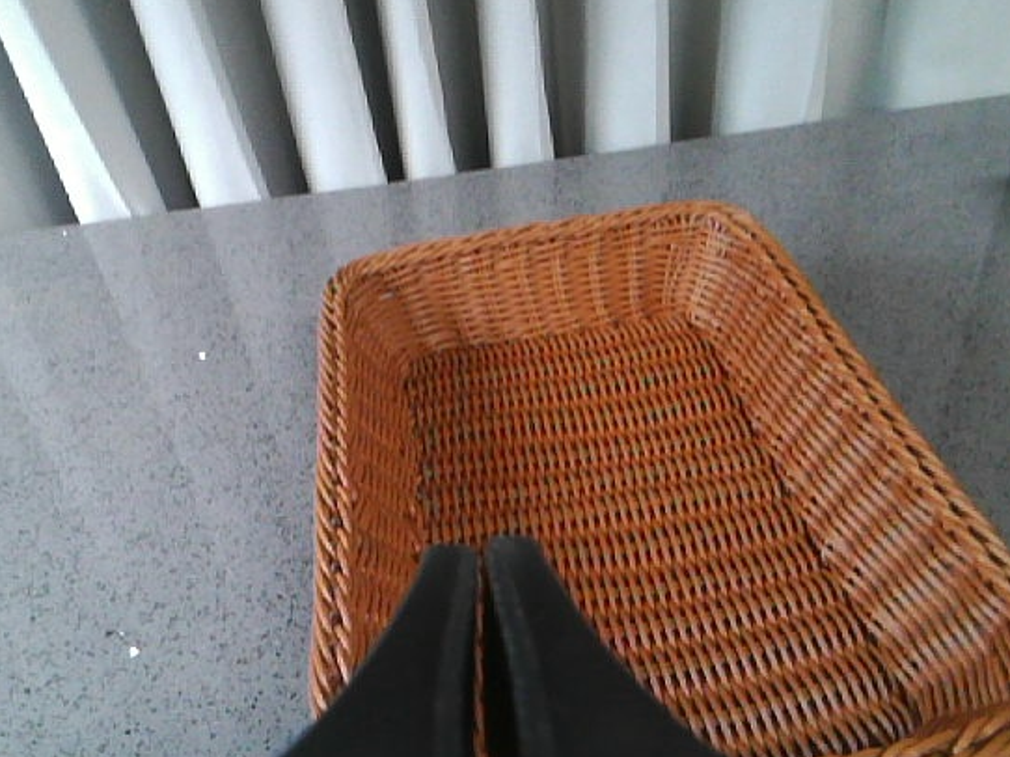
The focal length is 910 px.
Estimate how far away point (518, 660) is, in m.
0.084
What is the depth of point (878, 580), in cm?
35.9
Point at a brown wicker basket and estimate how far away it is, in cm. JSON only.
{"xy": [625, 388], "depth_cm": 48.3}
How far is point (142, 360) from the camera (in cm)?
56.6
